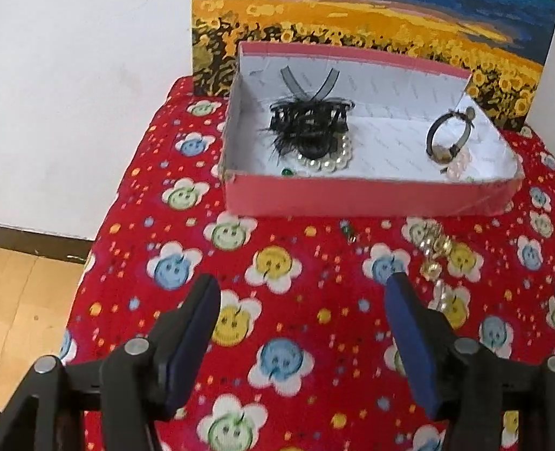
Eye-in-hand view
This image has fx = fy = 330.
distance from the small green earring @ (348, 229) to the spot at pixel (302, 337) is roughly 0.10 m
The distance from the camera to the pink box @ (358, 196) exceeds that to the red smiley cloth @ (283, 401) by 0.07 m.
Measured from the camera, the spot at pixel (40, 226) is 0.73 m away.
The real-world distance between the red smiley cloth @ (283, 401) and the black hair clip @ (310, 120) is approximately 0.23 m.
From where the picture was taken, the small green earring @ (348, 229) is about 0.27 m away.
The distance between the lens and the black hair clip @ (310, 120) is 0.29 m.
